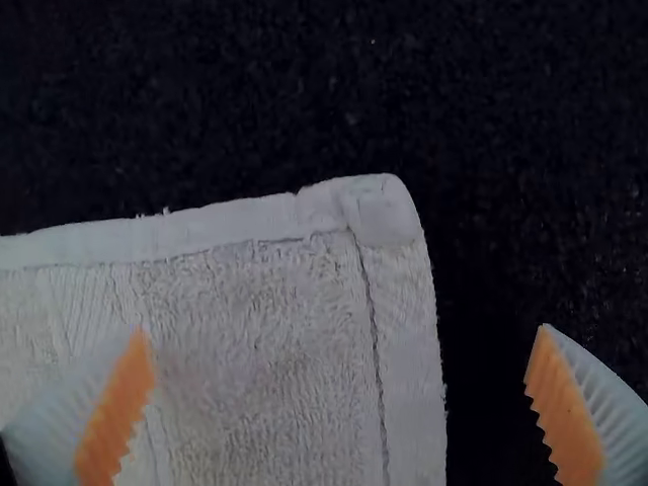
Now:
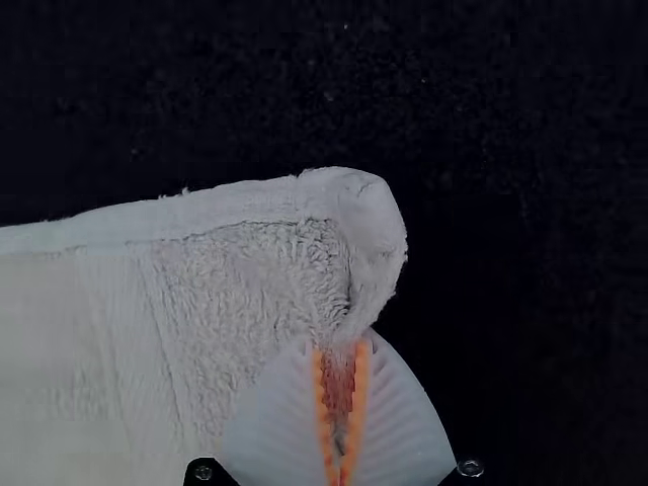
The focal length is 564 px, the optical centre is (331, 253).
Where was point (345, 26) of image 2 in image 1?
[372, 41]
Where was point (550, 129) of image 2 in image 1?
[587, 167]
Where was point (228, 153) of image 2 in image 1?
[231, 178]
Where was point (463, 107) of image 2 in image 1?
[499, 139]
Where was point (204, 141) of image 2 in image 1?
[203, 163]
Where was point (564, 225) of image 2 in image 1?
[596, 270]
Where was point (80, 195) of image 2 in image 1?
[55, 218]
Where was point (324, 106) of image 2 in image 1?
[345, 130]
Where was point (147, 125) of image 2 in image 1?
[137, 140]
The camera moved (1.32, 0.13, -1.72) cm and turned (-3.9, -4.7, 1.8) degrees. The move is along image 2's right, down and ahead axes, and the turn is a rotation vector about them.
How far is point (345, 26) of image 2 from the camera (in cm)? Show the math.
In image 1: (372, 41)
Lens distortion: too large to triangulate
Depth by eye ≈ 12.5 cm
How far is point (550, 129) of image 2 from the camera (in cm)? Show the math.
In image 1: (587, 167)
Lens distortion: too large to triangulate
Depth by eye ≈ 12.4 cm
